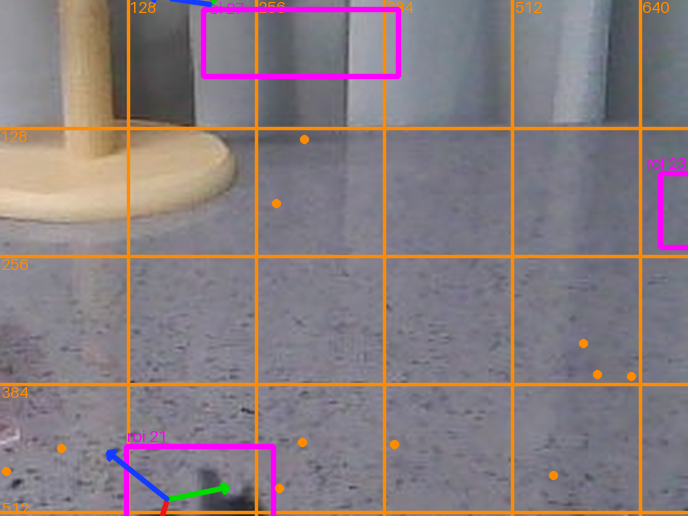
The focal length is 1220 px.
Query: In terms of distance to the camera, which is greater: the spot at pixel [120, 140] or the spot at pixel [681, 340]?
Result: spot at pixel [120, 140]
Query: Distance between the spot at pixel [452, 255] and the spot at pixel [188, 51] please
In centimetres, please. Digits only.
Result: 26.2
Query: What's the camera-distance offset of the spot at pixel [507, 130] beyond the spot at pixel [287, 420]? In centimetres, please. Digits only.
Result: 35.0
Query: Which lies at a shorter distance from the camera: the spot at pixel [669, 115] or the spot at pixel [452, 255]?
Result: spot at pixel [452, 255]
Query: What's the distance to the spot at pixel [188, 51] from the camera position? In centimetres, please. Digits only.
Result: 70.9
